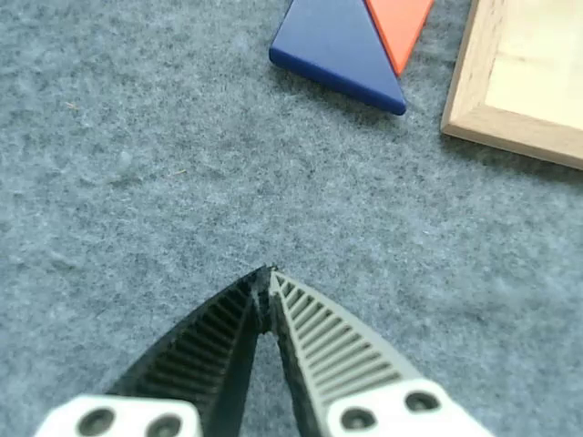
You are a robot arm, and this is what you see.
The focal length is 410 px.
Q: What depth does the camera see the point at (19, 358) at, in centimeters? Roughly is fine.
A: about 13 cm
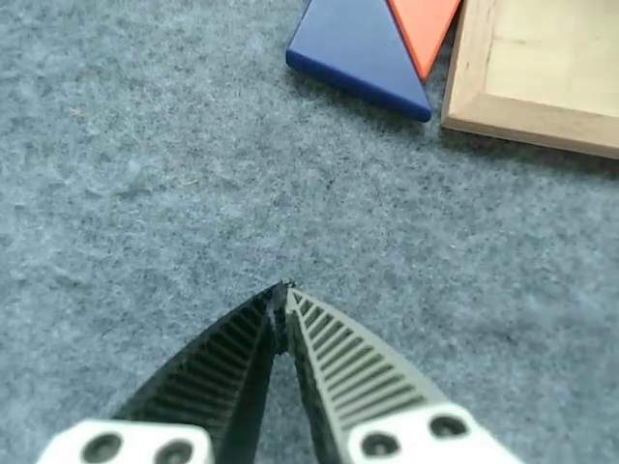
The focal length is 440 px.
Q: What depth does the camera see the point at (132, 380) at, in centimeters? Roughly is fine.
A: about 13 cm
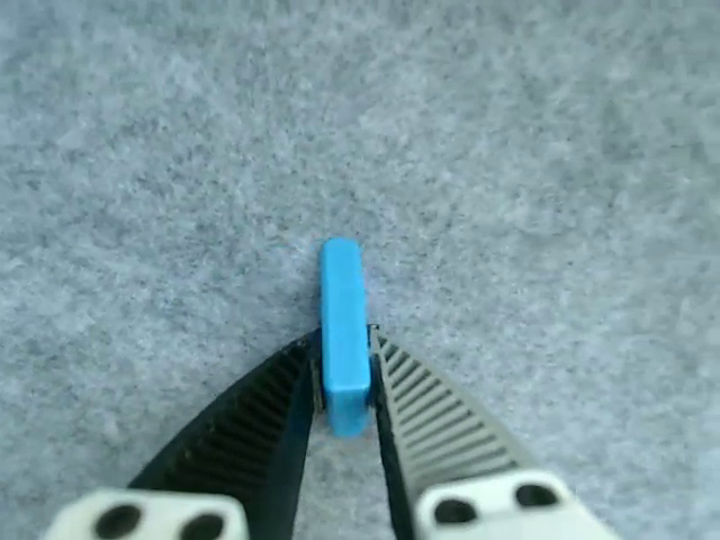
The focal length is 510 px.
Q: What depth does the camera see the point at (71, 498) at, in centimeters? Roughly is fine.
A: about 12 cm
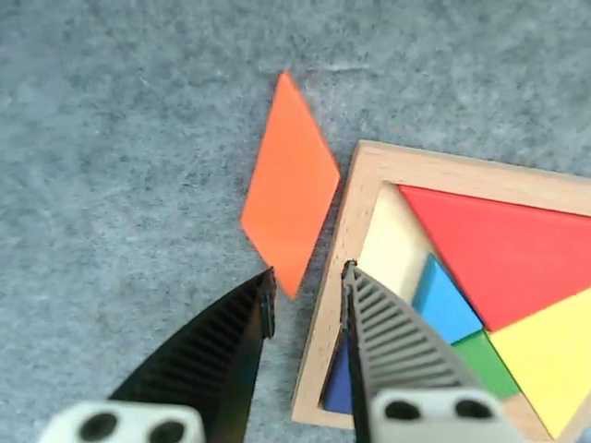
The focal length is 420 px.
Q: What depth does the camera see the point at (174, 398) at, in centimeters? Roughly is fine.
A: about 8 cm
